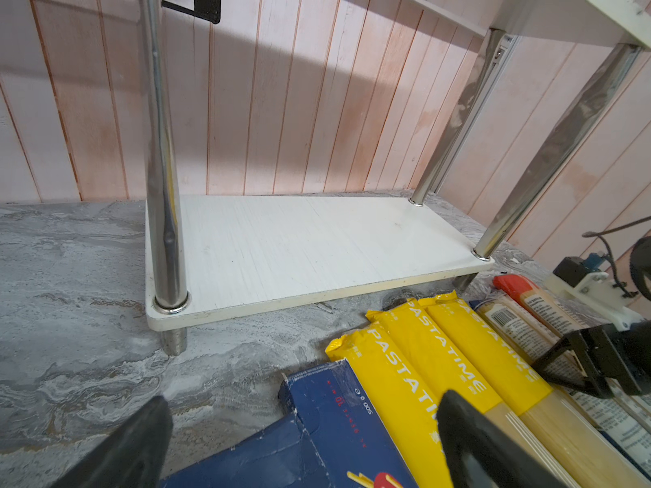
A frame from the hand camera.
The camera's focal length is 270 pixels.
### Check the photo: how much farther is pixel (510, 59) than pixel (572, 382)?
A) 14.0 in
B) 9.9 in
A

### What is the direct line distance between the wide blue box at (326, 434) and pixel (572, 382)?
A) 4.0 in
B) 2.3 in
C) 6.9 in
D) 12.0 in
D

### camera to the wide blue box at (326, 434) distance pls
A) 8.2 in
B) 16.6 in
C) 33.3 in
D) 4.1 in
A

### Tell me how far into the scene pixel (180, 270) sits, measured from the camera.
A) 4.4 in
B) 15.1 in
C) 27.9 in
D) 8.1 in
D

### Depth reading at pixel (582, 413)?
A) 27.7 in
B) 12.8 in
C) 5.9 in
B

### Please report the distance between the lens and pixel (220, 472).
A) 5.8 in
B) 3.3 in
A

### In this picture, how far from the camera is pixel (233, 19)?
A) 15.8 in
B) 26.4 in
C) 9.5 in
A

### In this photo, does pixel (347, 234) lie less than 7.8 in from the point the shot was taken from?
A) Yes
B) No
B

